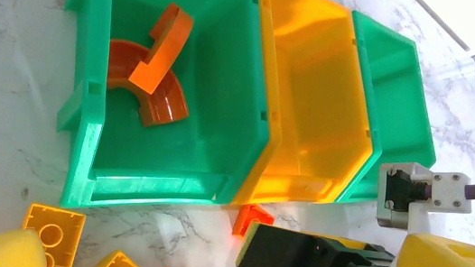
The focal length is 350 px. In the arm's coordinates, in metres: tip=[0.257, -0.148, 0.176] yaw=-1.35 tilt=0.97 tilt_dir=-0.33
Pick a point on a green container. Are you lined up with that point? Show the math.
Green container: pixel (218, 87)
Spot straight below the gripper: (74, 240)
Gap right in the image ≈ 0.091 m
Gap up in the image ≈ 0.115 m
Image right, in the arm's axes = (cos(yaw), sin(yaw)) = (cos(-1.35), sin(-1.35)) = (0.219, -0.976)
Image up, in the arm's axes = (-sin(yaw), cos(yaw)) = (0.976, 0.219)
Move = gap right × image right + gap up × image up = 0.091 × (0.219, -0.976) + 0.115 × (0.976, 0.219) = (0.132, -0.064) m
New position = tip + move = (0.257, -0.148) + (0.132, -0.064) = (0.389, -0.212) m
Distance to move = √(0.132² + (-0.064)²) = 0.147 m
Lined up (within 0.02 m)? 0.147 ≥ 0.02, so no
